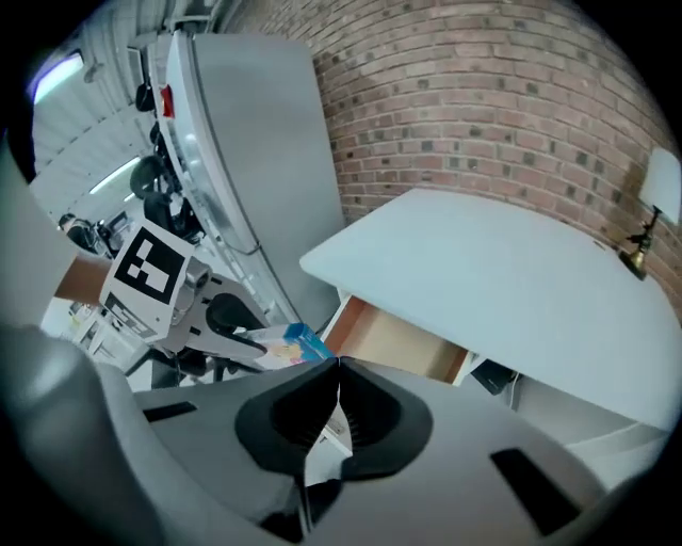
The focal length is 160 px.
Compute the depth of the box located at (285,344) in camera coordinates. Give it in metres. 0.18 m.
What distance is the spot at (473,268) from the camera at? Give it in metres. 0.22 m.
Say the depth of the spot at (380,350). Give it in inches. 16 in.
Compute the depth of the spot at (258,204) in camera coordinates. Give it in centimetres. 46 cm.
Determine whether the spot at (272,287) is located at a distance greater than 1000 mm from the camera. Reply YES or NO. NO.
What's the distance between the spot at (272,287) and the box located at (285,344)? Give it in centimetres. 50 cm.
